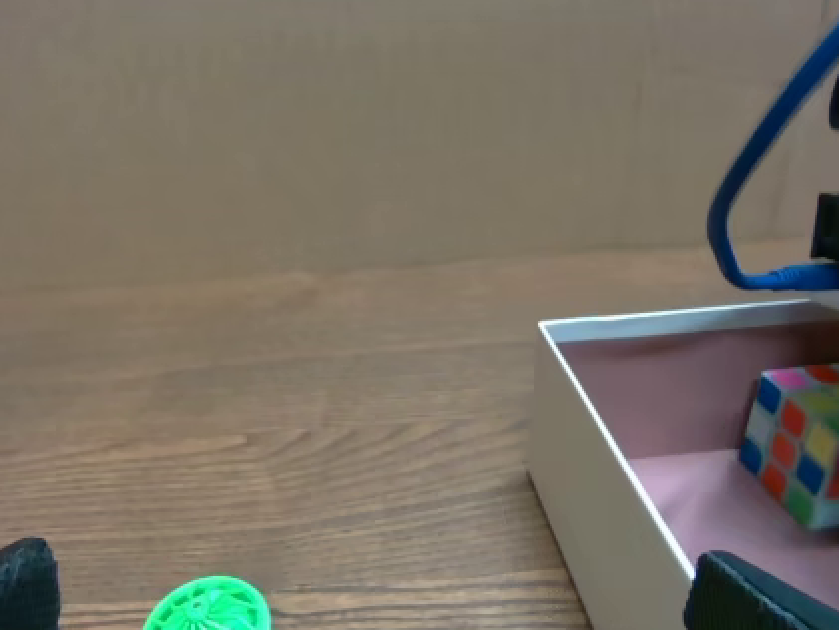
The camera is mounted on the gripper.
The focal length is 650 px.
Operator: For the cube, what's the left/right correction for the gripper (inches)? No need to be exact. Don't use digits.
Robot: Right eight inches
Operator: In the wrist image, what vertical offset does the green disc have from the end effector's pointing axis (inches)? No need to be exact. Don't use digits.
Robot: Down five inches
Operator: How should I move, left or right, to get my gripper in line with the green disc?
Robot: Left
